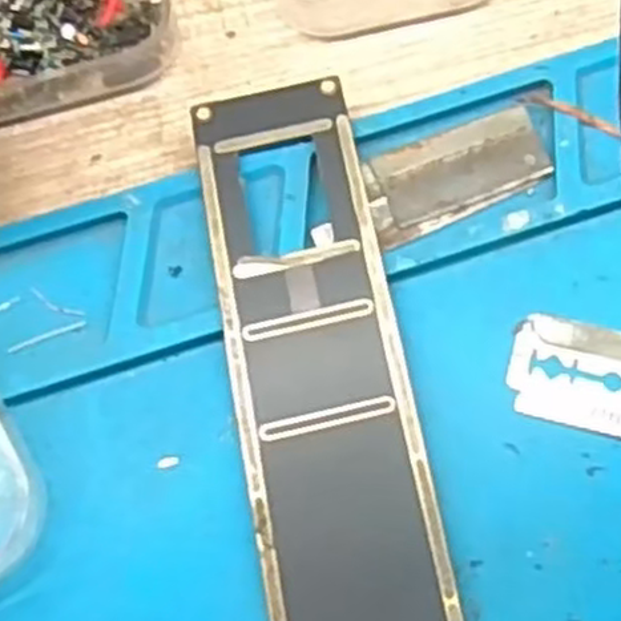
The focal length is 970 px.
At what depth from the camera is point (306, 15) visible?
249 mm

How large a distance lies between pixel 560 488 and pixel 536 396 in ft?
0.063

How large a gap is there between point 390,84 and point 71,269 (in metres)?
0.088

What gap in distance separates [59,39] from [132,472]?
4.24 inches

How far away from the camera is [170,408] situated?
212 millimetres

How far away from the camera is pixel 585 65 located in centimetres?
22.2

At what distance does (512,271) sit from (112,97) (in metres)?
0.110

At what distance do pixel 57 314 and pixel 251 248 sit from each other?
0.150ft

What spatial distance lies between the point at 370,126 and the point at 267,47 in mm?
43

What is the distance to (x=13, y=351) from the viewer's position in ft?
0.712

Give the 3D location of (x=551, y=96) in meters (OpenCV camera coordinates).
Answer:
(0.056, -0.050, 0.221)

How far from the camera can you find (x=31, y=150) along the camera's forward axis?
0.800ft

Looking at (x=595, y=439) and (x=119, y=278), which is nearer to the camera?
(x=595, y=439)

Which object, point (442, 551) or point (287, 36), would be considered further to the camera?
point (287, 36)

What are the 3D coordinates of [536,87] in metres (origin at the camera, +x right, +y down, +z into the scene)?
(0.053, -0.053, 0.222)

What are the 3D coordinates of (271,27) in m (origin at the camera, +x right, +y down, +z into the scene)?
(-0.010, -0.074, 0.251)

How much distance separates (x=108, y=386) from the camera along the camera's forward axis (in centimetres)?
21.4

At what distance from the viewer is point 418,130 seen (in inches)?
8.83

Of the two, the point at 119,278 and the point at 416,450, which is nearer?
the point at 416,450

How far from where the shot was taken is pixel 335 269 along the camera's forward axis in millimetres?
210

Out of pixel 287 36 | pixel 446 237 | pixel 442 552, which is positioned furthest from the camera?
pixel 287 36

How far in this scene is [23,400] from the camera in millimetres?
212

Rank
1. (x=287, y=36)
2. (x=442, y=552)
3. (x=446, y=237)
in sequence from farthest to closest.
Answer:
1. (x=287, y=36)
2. (x=446, y=237)
3. (x=442, y=552)
